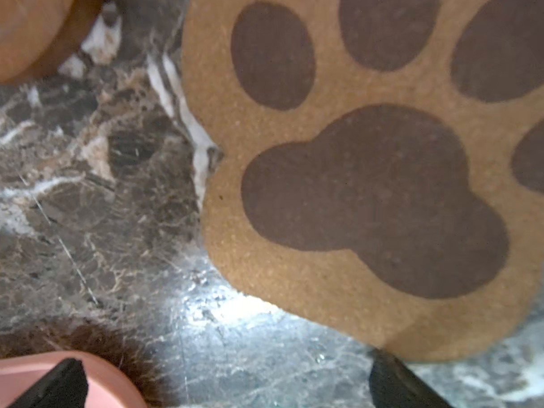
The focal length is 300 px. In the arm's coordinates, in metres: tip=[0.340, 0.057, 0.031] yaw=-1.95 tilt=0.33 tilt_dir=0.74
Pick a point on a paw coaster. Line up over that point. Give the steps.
Paw coaster: pixel (421, 83)
Going straight down, the gripper lands at: (241, 329)
Error right in the image ≈ 0.044 m
Error up in the image ≈ 0.080 m
Image right, in the arm's axes = (cos(yaw), sin(yaw)) = (cos(-1.95), sin(-1.95)) = (-0.370, -0.929)
Image up, in the arm's axes = (-sin(yaw), cos(yaw)) = (0.929, -0.370)
Move = error right · image right + error up · image up = 0.044 · (-0.370, -0.929) + 0.080 · (0.929, -0.370) = (0.058, -0.070) m
New position = tip + move = (0.340, 0.057) + (0.058, -0.070) = (0.398, -0.013) m
Length of the move = √(0.058² + (-0.070)²) = 0.091 m
Lined up before moving (within 0.02 m)? 0.091 ≥ 0.02, so no
